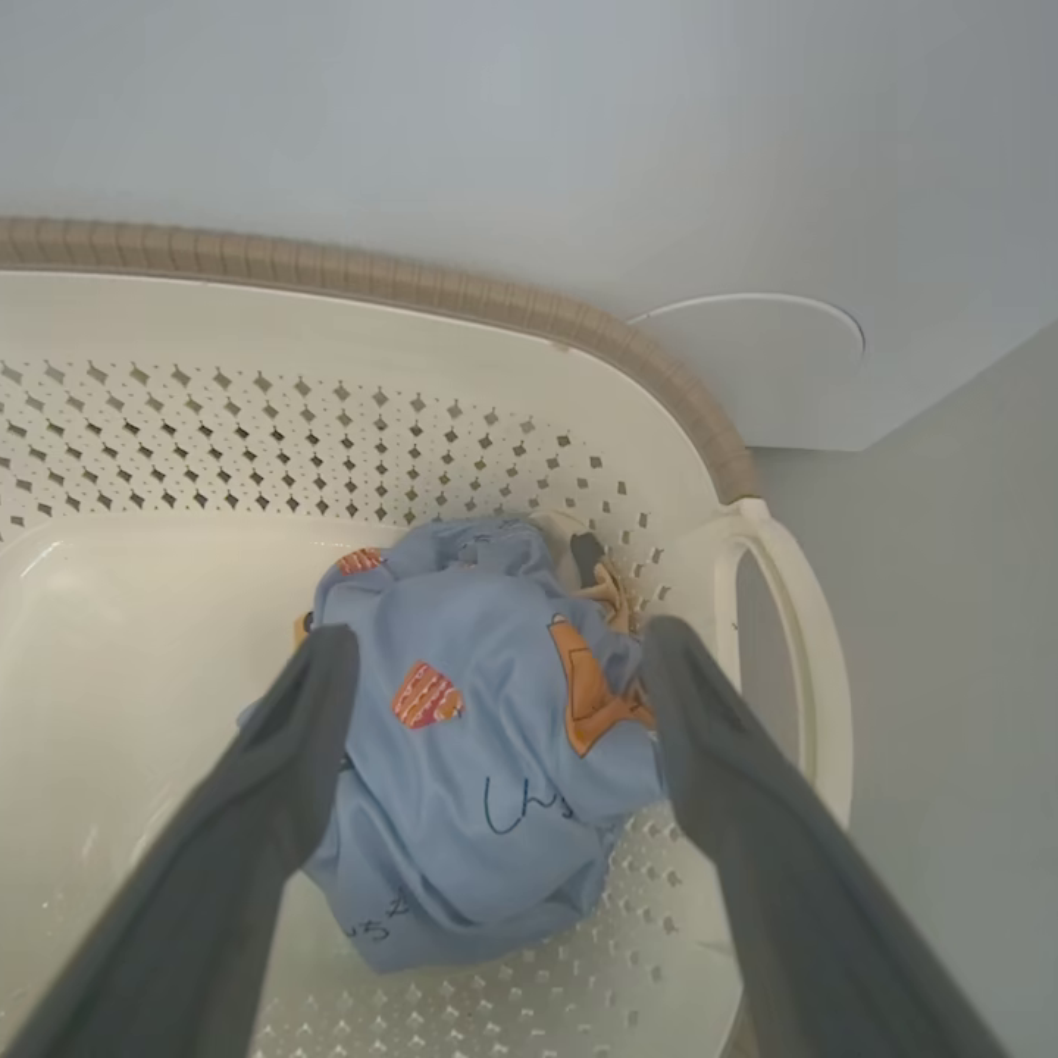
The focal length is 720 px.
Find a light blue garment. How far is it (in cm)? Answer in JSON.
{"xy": [459, 861], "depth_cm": 19.8}
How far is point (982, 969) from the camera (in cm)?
27.4
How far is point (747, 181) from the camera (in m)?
0.179
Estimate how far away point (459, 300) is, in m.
0.204
